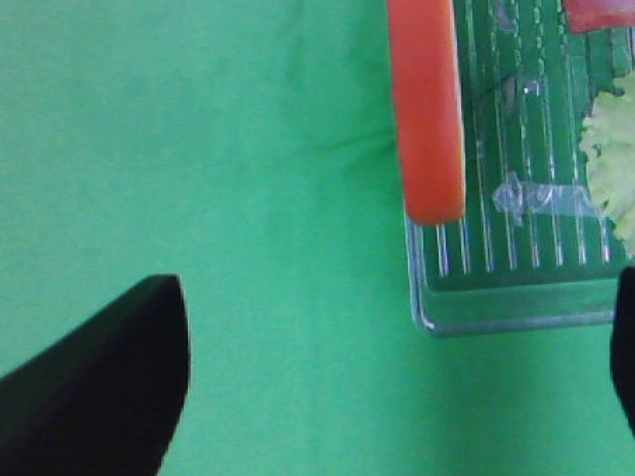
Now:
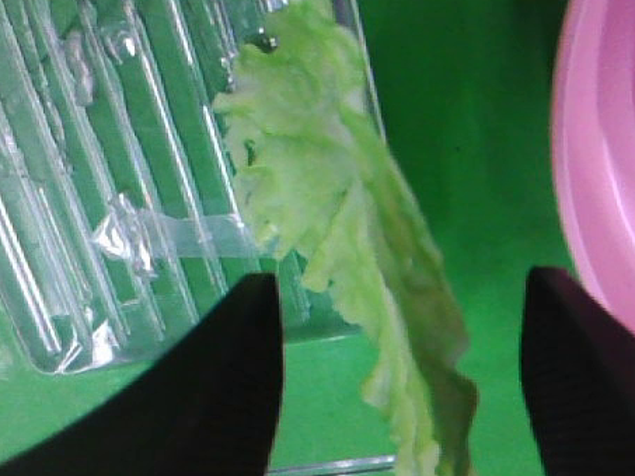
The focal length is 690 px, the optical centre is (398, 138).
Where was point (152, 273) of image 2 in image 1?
[519, 223]
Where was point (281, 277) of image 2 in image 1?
[593, 235]
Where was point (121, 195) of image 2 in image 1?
[512, 172]
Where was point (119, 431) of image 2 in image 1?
on the gripper
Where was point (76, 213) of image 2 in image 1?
[483, 180]
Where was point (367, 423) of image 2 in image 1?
hidden
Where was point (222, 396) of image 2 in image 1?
on the gripper
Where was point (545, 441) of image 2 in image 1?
on the gripper
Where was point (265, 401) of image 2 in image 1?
on the gripper
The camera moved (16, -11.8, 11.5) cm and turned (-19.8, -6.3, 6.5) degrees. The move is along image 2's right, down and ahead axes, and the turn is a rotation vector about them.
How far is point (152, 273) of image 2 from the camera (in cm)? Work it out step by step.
In image 1: (519, 223)
Lens distortion: small
With the camera's turn undone = (519, 223) rotated by (19.8, 6.3, -6.5) degrees = (599, -39)
Parallax in x = 599 - 152 = 447 px
Pixels from centre = 599 - 398 = 201 px
Depth = (focal length · move right - pixels from centre · move ahead) / parallax = (690 · 16 - 201 · 11.5) / 447 = (11040 - 2311.5) / 447 = 8728.5 / 447 = 19.5 cm
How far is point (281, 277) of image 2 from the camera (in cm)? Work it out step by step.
In image 1: (593, 235)
Lens distortion: small
With the camera's turn undone = (593, 235) rotated by (19.8, 6.3, -6.5) degrees = (679, -36)
Parallax in x = 679 - 281 = 398 px
Pixels from centre = 679 - 398 = 281 px
Depth = (focal length · move right - pixels from centre · move ahead) / parallax = (690 · 16 - 281 · 11.5) / 398 = (11040 - 3231.5) / 398 = 7808.5 / 398 = 19.6 cm
